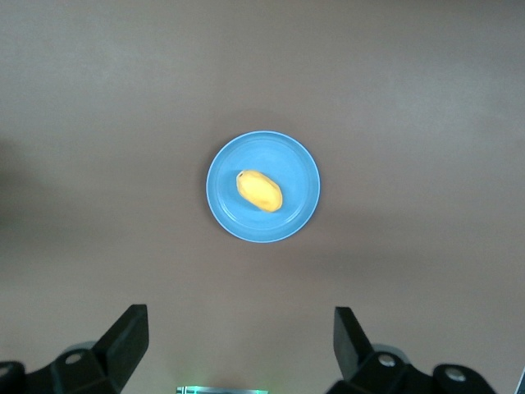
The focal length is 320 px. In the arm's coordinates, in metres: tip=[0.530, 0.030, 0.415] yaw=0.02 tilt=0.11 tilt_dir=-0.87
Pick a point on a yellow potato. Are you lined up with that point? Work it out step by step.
Yellow potato: at (256, 186)
Where the gripper would land: (240, 190)
Error right in the picture ~ 0.026 m
Error up in the picture ~ 0.007 m
Picture right, in the arm's axes = (cos(yaw), sin(yaw)) = (cos(0.02), sin(0.02)) = (1.000, 0.020)
Picture up, in the arm's axes = (-sin(yaw), cos(yaw)) = (-0.020, 1.000)
Move = error right * picture right + error up * picture up = 0.026 * (1.000, 0.020) + 0.007 * (-0.020, 1.000) = (0.026, 0.008) m
Goal = tip + move = (0.530, 0.030) + (0.026, 0.008) = (0.556, 0.038) m
Distance to move = sqrt(0.026**2 + 0.008**2) = 0.027 m
Lined up (within 0.02 m)? 0.027 >= 0.02, so no
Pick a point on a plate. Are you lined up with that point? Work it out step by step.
Plate: at (268, 152)
Where the gripper would land: (240, 190)
Error right in the picture ~ 0.050 m
Error up in the picture ~ 0.060 m
Picture right, in the arm's axes = (cos(yaw), sin(yaw)) = (cos(0.02), sin(0.02)) = (1.000, 0.020)
Picture up, in the arm's axes = (-sin(yaw), cos(yaw)) = (-0.020, 1.000)
Move = error right * picture right + error up * picture up = 0.050 * (1.000, 0.020) + 0.060 * (-0.020, 1.000) = (0.049, 0.061) m
Goal = tip + move = (0.530, 0.030) + (0.049, 0.061) = (0.579, 0.091) m
Distance to move = sqrt(0.049**2 + 0.061**2) = 0.078 m
Lined up (within 0.02 m)? 0.078 >= 0.02, so no
